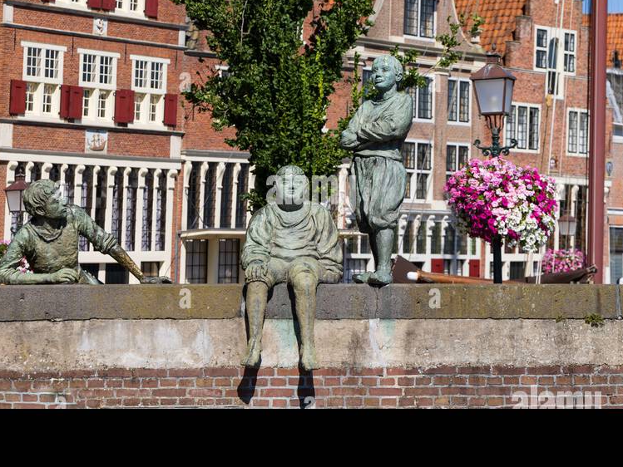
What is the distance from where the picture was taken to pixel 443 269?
4363 cm

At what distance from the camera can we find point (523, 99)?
45.8 meters

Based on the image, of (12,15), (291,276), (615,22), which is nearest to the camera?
(291,276)

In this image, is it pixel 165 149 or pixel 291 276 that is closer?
pixel 291 276

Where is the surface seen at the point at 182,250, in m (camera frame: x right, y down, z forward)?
(-3.05, 0.40, 37.00)

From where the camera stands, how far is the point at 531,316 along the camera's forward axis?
13.2m

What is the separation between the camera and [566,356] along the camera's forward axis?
13.2 m

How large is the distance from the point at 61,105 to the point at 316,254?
74.5ft

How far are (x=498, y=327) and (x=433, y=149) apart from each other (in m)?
30.2

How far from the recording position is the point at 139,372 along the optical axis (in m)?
12.6

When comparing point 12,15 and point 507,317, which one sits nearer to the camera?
point 507,317

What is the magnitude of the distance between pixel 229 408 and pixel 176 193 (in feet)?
81.1

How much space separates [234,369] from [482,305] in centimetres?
216

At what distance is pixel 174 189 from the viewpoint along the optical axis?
37028mm

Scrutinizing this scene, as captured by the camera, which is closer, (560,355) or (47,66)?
(560,355)

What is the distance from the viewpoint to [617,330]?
43.7ft

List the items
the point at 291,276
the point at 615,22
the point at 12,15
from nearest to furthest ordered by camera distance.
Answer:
the point at 291,276 → the point at 12,15 → the point at 615,22

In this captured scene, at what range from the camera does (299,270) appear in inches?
491

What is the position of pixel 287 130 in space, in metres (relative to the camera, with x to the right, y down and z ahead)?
(-0.46, -1.94, 29.53)

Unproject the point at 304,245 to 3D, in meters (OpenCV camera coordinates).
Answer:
(-0.06, 0.10, 12.67)

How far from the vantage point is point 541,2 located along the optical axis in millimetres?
45769

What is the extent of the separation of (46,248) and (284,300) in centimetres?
196

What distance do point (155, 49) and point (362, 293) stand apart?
24.3 metres
